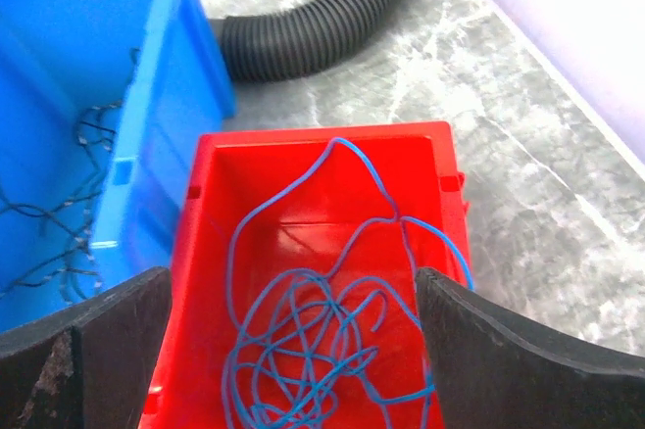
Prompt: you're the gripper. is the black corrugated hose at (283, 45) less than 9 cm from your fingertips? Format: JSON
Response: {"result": false}

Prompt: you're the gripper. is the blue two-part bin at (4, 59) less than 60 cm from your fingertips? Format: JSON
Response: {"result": true}

